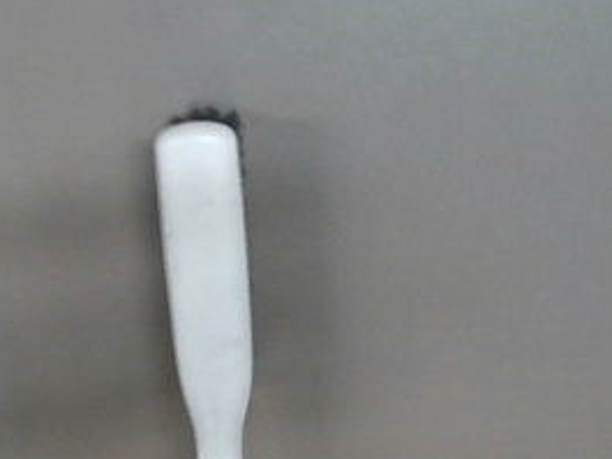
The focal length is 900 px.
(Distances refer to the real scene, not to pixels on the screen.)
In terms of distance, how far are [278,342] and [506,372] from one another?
12.3 cm

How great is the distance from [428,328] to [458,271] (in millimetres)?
34

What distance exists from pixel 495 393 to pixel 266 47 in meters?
0.217

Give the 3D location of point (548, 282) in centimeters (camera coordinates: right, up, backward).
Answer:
(12.4, -2.9, -47.8)

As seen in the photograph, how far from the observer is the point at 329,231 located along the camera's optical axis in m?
0.470

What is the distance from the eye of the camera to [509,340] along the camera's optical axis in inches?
19.01

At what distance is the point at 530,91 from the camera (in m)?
0.460

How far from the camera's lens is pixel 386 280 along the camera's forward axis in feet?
1.559

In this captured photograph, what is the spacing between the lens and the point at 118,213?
0.464 meters

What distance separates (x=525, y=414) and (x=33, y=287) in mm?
275

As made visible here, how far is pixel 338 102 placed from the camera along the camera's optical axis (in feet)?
1.505

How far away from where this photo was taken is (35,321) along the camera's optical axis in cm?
47.4

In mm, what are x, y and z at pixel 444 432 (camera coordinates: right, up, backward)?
(75, -112, -491)

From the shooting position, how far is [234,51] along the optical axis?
1.486 feet

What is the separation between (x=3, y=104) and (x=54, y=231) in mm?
69

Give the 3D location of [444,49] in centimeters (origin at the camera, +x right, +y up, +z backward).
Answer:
(6.5, 8.4, -45.6)

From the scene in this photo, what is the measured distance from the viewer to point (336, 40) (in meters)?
0.453
